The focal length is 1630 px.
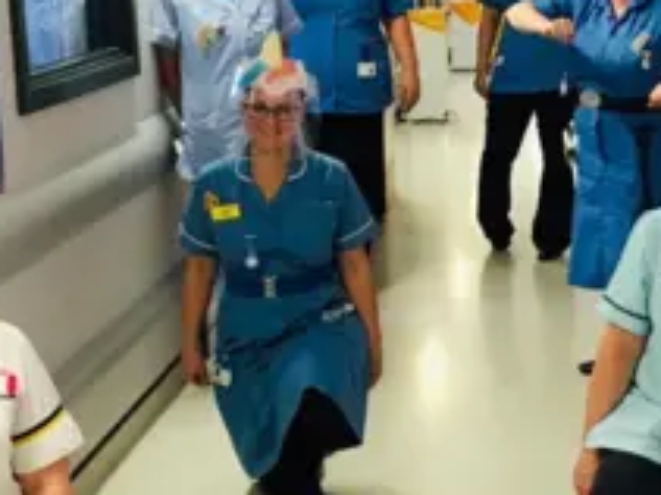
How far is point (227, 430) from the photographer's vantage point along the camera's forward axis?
14.3 feet

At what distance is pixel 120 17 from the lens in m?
5.03

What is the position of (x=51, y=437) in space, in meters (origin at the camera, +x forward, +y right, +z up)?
(2.64, -0.43, -0.29)

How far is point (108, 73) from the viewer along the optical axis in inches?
185

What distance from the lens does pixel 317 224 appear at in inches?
151

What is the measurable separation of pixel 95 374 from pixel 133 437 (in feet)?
1.03

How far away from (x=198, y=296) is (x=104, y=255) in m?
0.80

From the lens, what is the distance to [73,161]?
446 centimetres

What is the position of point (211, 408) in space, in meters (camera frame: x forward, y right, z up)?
(4.94, -0.34, -0.47)

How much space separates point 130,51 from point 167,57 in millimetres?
238

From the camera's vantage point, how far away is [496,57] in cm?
664

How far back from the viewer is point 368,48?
19.1 feet

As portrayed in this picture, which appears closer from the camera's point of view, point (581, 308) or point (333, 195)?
point (333, 195)

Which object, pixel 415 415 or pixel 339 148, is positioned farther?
pixel 339 148

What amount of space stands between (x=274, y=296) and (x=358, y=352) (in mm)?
239

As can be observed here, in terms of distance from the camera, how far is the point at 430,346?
548 centimetres

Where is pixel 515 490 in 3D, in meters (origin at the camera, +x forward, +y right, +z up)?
(4.11, 0.46, -0.61)

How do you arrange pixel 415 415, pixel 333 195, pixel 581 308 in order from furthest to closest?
pixel 581 308 → pixel 415 415 → pixel 333 195

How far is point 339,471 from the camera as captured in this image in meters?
4.32

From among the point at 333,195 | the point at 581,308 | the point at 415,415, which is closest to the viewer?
the point at 333,195

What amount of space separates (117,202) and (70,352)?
1.88 feet

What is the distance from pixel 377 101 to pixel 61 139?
1.78 meters

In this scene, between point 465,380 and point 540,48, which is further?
point 540,48
